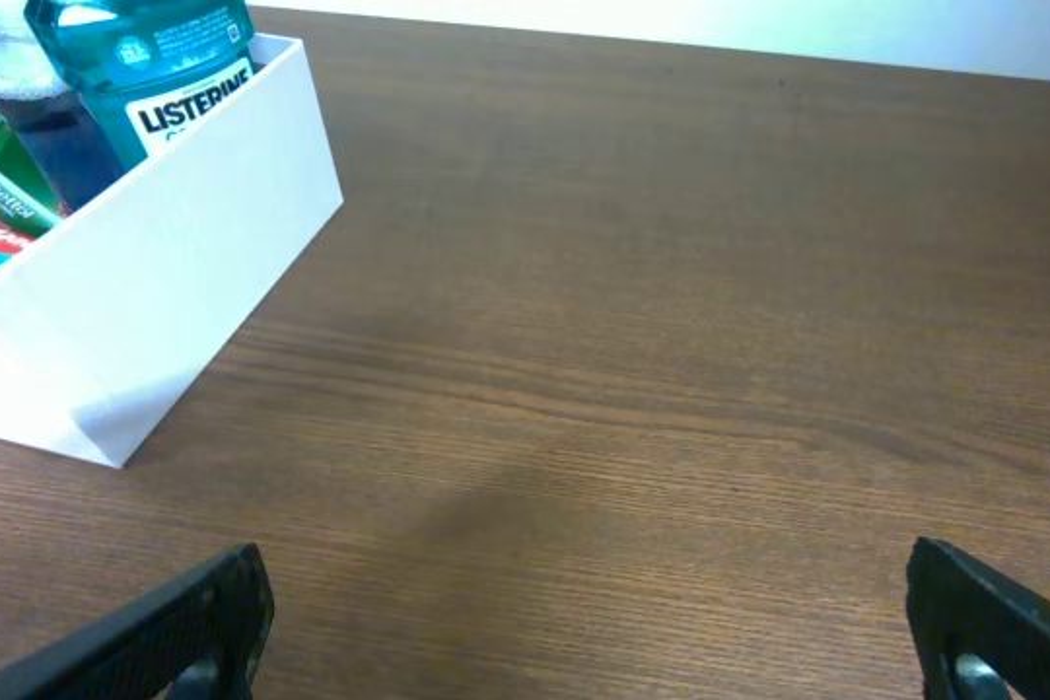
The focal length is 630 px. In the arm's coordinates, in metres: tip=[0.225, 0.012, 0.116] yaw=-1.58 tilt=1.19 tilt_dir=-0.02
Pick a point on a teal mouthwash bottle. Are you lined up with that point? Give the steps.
Teal mouthwash bottle: at (154, 55)
Where the gripper would land, going straight down: below the picture
Gap right in the picture ≈ -0.165 m
Gap up in the picture ≈ 0.208 m
Picture right, in the arm's axes = (cos(yaw), sin(yaw)) = (cos(-1.58), sin(-1.58)) = (-0.009, -1.000)
Picture up, in the arm's axes = (-sin(yaw), cos(yaw)) = (1.000, -0.009)
Move = gap right × picture right + gap up × picture up = -0.165 × (-0.009, -1.000) + 0.208 × (1.000, -0.009) = (0.209, 0.163) m
New position = tip + move = (0.225, 0.012) + (0.209, 0.163) = (0.434, 0.175) m
Length of the move = √(0.209² + 0.163²) = 0.265 m
Lined up (within 0.02 m)? 0.265 ≥ 0.02, so no
